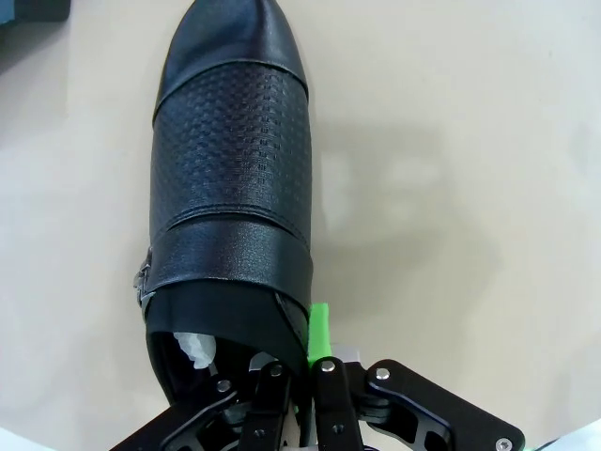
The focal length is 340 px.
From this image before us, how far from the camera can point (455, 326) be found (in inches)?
8.12

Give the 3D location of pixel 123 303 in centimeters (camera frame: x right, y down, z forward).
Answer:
(-12.6, 5.1, 21.6)

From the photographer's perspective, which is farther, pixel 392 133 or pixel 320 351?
pixel 392 133

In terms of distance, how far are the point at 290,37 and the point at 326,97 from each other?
0.133 ft

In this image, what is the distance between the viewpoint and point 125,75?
0.613ft

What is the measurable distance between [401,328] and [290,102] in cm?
15.2

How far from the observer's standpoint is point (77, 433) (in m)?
0.249

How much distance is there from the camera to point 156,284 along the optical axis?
116mm

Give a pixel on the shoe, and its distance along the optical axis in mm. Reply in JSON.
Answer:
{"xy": [230, 188], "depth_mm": 127}

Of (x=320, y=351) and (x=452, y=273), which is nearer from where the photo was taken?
(x=320, y=351)

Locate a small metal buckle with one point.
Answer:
(141,282)

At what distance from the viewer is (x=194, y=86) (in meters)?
0.144

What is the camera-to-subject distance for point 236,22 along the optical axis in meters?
0.153

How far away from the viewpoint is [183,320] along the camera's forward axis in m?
0.107

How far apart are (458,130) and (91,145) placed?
23.7cm

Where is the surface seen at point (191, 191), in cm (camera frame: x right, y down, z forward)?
(-4.4, -1.6, 12.9)

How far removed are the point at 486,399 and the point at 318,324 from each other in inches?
7.41

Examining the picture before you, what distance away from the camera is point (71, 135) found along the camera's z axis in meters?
0.195

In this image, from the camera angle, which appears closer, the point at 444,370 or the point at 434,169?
the point at 434,169
